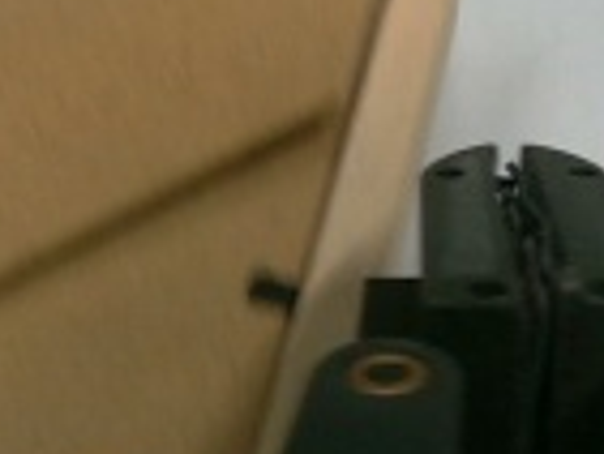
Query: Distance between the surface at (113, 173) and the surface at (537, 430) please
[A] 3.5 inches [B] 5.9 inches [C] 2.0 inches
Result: [A]
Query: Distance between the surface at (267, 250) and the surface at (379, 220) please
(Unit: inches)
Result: 0.7 inches
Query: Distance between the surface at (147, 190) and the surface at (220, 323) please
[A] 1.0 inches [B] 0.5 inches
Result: [A]
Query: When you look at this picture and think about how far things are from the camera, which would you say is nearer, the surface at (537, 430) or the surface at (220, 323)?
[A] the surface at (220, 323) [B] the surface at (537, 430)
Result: [B]
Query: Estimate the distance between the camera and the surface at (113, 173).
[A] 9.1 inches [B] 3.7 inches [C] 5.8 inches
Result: [C]
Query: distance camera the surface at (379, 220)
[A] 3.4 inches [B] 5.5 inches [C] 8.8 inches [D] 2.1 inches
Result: [B]
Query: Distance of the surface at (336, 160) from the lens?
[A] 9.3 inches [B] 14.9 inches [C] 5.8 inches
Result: [C]
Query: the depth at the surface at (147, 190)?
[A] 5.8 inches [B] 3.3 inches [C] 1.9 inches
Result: [A]
